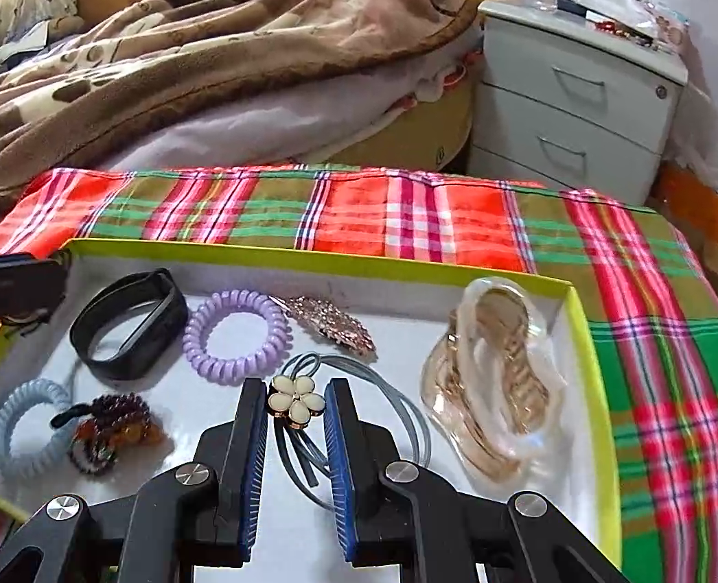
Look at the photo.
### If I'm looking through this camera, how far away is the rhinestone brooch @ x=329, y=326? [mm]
about 199 millimetres

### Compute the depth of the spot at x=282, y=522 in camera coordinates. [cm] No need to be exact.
about 14 centimetres

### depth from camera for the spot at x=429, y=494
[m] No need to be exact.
about 0.07 metres

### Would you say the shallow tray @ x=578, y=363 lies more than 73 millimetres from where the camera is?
yes

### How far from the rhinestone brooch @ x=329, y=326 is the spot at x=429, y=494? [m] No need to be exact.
about 0.13 metres

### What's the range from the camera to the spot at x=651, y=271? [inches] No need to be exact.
about 9 inches

